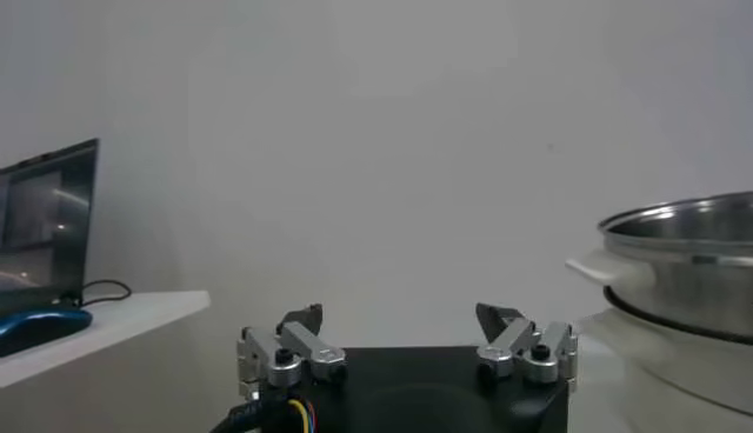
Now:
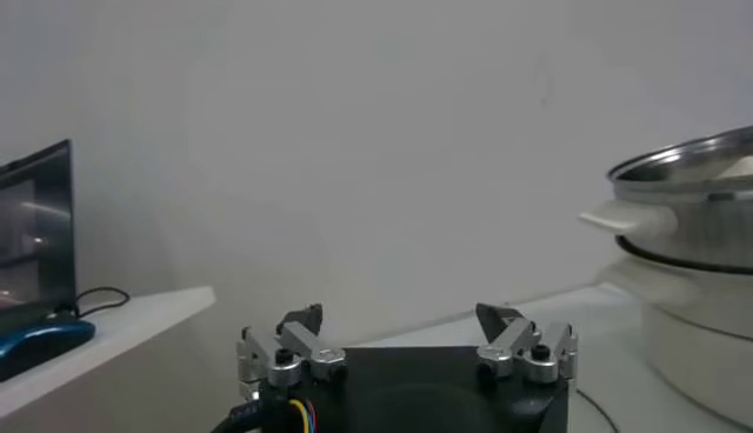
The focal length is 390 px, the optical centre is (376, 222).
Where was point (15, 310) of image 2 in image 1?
[26, 292]
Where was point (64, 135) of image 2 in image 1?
[92, 134]
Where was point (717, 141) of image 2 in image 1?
[710, 203]
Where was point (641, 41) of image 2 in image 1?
[652, 99]
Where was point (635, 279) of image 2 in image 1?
[615, 331]
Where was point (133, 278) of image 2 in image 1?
[139, 273]
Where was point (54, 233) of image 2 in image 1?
[72, 223]
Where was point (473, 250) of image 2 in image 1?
[470, 284]
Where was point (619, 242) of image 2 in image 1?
[605, 293]
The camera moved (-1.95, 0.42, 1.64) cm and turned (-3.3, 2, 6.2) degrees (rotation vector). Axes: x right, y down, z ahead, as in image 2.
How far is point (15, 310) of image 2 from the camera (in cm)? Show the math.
Same point in image 1: (26, 292)
Lens distortion: small
Corrected for the turn = (26, 292) rotated by (3.3, -2, -6.2) degrees = (14, 310)
Disparity in x = 14 - 15 = -1 px, too small to triangulate
Depth ≈ 56.0 cm
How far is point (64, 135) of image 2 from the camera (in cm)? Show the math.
Same point in image 1: (92, 134)
Lens distortion: small
Corrected for the turn = (92, 134) rotated by (3.3, -2, -6.2) degrees = (57, 141)
Disparity in x = 57 - 64 = -7 px, too small to triangulate
Depth ≈ 66.8 cm
